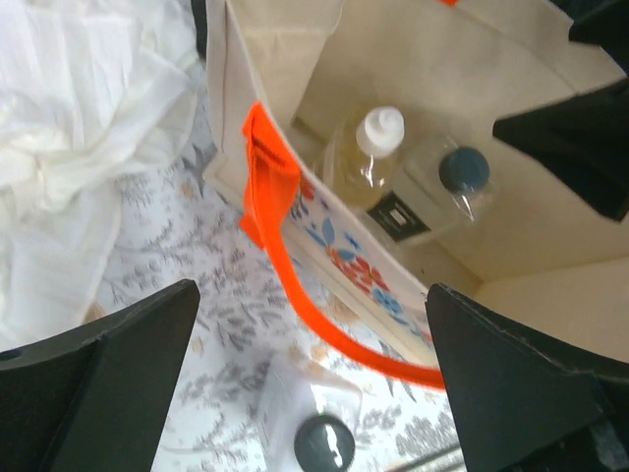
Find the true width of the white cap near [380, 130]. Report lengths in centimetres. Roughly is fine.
It's about 3 centimetres across.
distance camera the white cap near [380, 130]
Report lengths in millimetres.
Close to 264 millimetres.
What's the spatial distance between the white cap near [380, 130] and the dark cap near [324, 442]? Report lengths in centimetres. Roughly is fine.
20 centimetres or so.
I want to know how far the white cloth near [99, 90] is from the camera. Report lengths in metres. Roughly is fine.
Around 0.37 metres.
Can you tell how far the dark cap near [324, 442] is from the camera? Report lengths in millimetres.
It's about 221 millimetres away.
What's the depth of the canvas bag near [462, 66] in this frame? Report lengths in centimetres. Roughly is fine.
I'd estimate 28 centimetres.
